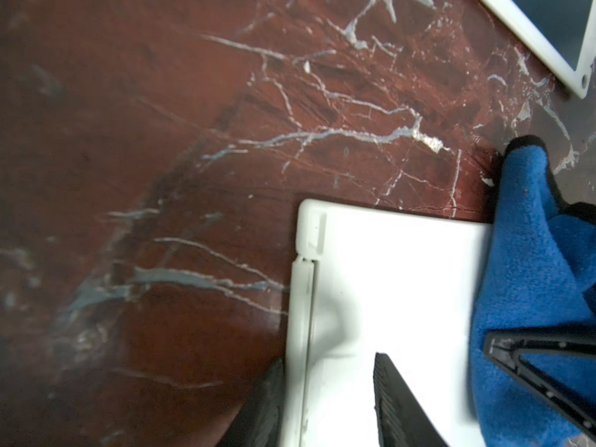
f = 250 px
Does moving the cloth at (549,258) to the image centre require increasing its x-coordinate?
no
To drop the cloth at (549,258) out of the shot soonest, which way should the camera pan, left or right?
left
Because of the white tablet at (559,28), which side of the frame is the safe lane, left or right?
left
Suppose the picture were reflected as in a mirror. Where would the white tablet at (559,28) sit relative to the gripper, left or right?
left
